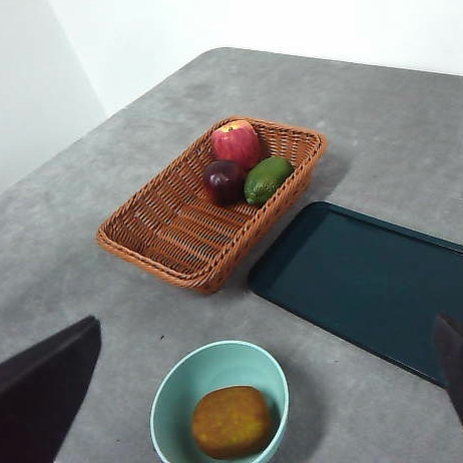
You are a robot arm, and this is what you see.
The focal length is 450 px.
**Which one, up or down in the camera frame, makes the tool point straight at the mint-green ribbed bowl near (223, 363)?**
down

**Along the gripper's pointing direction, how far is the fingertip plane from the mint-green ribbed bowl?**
25.3 centimeters

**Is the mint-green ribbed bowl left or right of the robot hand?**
left

